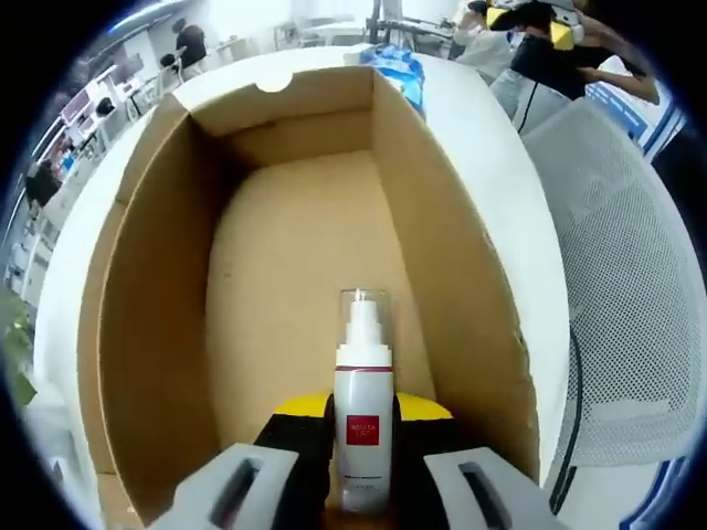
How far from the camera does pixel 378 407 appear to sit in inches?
3.78

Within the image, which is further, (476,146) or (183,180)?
(476,146)

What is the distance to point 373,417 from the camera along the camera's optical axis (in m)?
0.094

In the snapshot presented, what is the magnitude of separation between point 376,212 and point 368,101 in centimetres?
9.6

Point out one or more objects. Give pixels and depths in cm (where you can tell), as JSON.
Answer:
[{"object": "blue pack", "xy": [400, 69]}, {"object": "open brown shoe box", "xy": [155, 331]}, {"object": "white spray bottle", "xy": [362, 414], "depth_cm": 9.5}, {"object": "white bench", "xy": [497, 166], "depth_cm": 21.1}, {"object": "mesh chair", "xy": [630, 298]}]

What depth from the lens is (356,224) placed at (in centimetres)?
16.7

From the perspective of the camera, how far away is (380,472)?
0.084 m

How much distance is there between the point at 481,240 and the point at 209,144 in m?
0.216

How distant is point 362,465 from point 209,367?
11.8 centimetres

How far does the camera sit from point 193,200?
0.135 metres

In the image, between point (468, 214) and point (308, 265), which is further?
point (308, 265)

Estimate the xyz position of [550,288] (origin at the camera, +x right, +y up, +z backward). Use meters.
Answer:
(0.167, -0.001, -0.159)

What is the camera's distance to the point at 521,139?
24.9 cm

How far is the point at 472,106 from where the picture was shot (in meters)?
0.271

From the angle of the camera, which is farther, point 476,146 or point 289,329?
point 476,146

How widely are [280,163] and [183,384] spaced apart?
0.202 m

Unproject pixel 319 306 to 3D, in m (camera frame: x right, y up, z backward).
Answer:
(-0.028, -0.012, -0.146)

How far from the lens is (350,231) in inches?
6.49
